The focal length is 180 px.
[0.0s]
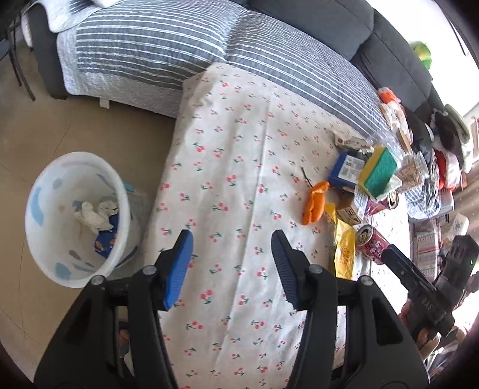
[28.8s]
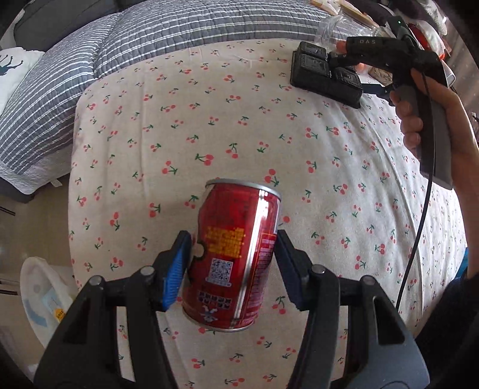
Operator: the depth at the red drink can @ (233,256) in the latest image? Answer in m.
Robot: 0.088
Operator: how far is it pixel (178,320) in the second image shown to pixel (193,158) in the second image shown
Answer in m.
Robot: 0.151
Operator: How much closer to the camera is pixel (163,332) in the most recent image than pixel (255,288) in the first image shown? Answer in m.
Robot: 0.086
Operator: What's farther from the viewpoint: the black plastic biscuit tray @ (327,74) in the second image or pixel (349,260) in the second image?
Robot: black plastic biscuit tray @ (327,74) in the second image
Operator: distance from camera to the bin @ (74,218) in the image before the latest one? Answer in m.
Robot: 0.270
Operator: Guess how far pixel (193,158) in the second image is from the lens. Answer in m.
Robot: 0.174
